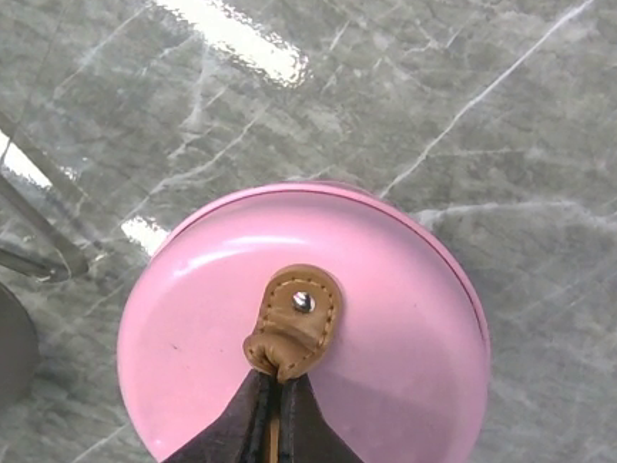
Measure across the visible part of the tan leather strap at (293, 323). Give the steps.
Real size ≈ 1.9 cm
Endpoints: (259, 309), (330, 338)
Apparent size = √((330 − 259)² + (338 − 309)²) = 77 px
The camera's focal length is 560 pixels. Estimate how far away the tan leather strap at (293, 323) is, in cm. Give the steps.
Distance from the camera = focal length × real size ÷ apparent size = 560 × 1.9 ÷ 77 = 13.8 cm
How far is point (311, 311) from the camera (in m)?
0.14
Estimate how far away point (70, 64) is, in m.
0.31
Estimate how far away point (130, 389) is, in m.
0.16
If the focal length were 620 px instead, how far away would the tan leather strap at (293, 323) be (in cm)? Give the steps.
Distance from the camera = focal length × real size ÷ apparent size = 620 × 1.9 ÷ 77 = 15.3 cm
